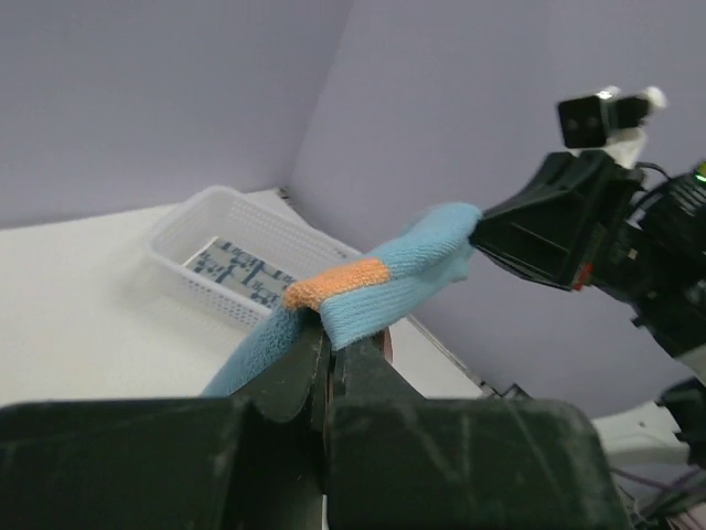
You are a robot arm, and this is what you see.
The distance from the camera to pixel column 364, row 211 is 102.1 centimetres.
Pixel column 576, row 137 is farther from the camera than pixel column 533, row 210 by 4.8 centimetres.
The Euclidean distance from pixel column 576, row 137 to pixel column 475, row 122 measures 48.9 centimetres.
In camera coordinates, pixel column 31, row 72 has a depth of 58.3 centimetres.
The depth of pixel column 345, row 131 is 99.8 centimetres.
Measured from the camera, pixel column 475, row 122 is 80.9 centimetres away.
As the crow flies, pixel column 364, row 211 to pixel column 31, row 72 is 65.1 centimetres.
Along the camera's viewing axis, pixel column 269, row 285 is 80.4 centimetres out.
